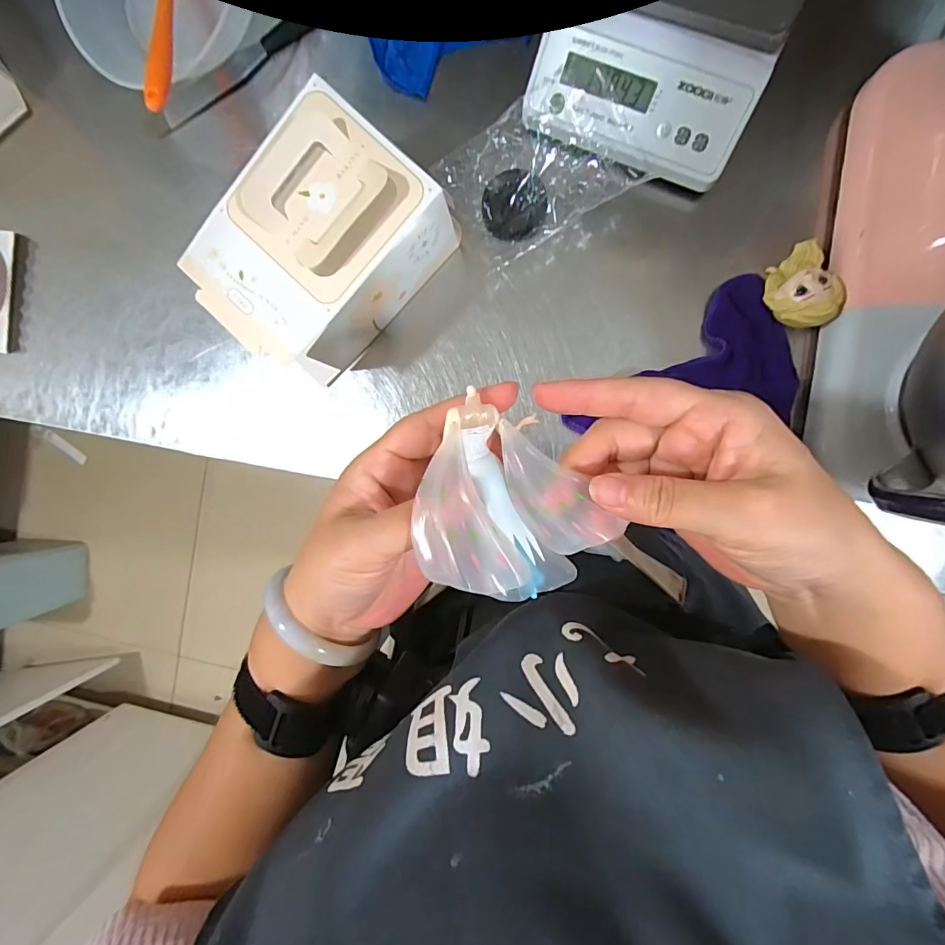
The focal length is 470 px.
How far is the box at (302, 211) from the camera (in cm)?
42.9
